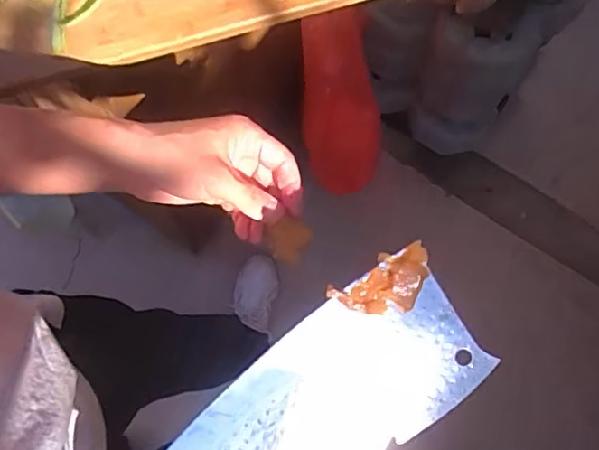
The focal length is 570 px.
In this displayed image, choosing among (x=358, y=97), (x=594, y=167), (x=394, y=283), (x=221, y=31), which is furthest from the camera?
(x=594, y=167)

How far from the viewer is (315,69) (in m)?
0.99

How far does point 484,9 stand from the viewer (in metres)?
1.02

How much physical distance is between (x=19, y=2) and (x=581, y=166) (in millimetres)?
1267

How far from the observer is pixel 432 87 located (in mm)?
1169

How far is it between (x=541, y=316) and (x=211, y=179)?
1113 millimetres

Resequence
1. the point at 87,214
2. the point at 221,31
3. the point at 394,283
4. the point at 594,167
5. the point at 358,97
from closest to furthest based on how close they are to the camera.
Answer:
1. the point at 394,283
2. the point at 221,31
3. the point at 358,97
4. the point at 87,214
5. the point at 594,167

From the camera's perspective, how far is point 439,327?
335 millimetres

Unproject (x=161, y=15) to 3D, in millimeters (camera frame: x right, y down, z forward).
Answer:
(-140, -211, 581)

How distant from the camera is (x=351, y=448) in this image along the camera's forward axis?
32.5 cm

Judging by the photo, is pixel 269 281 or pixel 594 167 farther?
pixel 594 167

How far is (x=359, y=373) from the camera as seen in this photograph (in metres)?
0.33

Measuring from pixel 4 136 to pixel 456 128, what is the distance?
1.07 m

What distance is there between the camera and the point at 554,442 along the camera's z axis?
51.60 inches

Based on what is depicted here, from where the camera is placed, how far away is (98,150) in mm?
390

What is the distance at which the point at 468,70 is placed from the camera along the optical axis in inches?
43.66

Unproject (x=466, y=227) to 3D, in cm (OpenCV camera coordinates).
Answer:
(38.6, 0.6, 133.3)

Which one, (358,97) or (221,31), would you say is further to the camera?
(358,97)

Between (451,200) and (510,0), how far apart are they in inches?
17.20

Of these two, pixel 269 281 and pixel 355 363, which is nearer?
pixel 355 363

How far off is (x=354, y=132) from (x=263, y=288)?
0.36m

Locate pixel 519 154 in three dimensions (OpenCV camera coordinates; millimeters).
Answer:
(555, -176, 1466)

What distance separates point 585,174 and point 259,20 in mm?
1092
